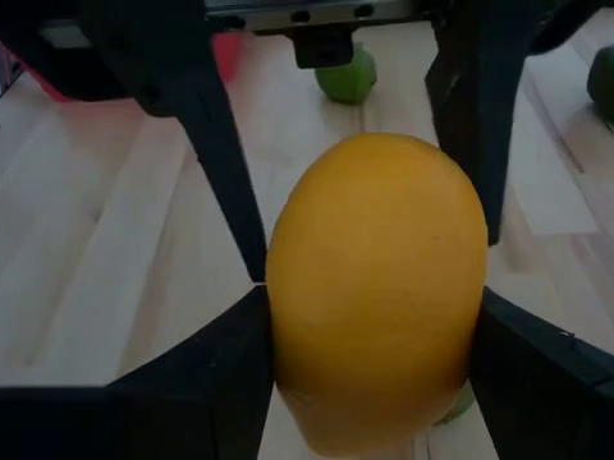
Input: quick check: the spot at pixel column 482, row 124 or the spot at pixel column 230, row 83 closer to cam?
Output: spot at pixel column 482, row 124
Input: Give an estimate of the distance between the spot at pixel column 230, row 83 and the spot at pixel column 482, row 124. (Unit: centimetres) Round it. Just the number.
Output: 32
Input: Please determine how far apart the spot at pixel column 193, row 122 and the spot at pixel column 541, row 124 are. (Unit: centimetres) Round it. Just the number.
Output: 29
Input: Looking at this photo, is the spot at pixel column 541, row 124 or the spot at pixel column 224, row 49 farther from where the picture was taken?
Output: spot at pixel column 224, row 49
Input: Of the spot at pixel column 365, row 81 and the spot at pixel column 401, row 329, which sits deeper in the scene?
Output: spot at pixel column 365, row 81
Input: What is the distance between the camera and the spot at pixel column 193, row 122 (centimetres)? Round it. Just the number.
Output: 11
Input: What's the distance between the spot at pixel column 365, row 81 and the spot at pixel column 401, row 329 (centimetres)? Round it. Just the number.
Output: 28
